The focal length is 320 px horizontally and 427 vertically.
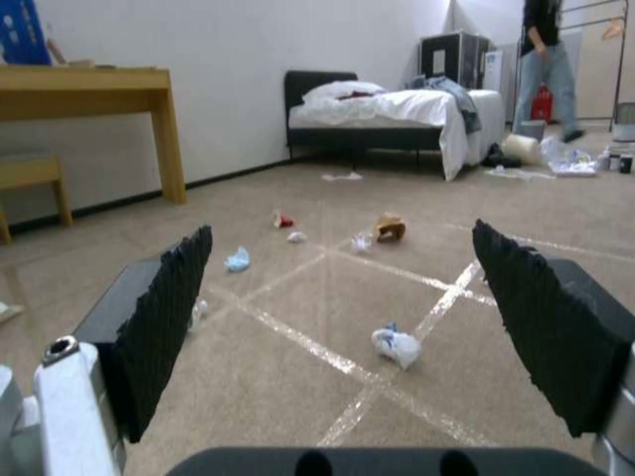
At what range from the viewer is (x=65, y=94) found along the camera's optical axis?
2.20m

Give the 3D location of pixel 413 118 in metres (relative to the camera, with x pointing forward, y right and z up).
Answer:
(2.809, 0.815, 0.785)

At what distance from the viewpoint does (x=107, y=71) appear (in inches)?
84.08

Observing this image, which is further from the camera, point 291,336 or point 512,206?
point 512,206

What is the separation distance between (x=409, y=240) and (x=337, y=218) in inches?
20.53

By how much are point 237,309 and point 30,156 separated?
190.9 centimetres

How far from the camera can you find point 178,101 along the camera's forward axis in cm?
292.0

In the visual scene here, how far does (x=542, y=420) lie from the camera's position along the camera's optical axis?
2.308 ft

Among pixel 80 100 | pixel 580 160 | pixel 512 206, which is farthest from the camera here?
pixel 580 160

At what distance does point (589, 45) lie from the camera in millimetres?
4990

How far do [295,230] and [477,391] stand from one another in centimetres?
127.0

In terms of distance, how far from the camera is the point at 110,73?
2148 mm

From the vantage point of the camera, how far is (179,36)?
113.10 inches

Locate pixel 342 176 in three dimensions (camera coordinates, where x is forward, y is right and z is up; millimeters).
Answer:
(3104, 227, 446)

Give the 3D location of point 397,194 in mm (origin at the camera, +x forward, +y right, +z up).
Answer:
(2438, 592, 250)

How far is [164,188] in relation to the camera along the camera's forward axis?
109.81 inches

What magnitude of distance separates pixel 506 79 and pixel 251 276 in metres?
5.89

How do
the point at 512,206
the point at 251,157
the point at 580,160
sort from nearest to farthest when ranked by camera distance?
the point at 512,206
the point at 580,160
the point at 251,157

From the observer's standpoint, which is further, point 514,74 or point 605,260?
point 514,74

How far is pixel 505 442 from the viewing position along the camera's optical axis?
66.3 centimetres

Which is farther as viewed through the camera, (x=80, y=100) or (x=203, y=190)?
(x=203, y=190)

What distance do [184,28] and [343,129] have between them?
64.79 inches

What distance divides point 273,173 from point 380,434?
2.99m
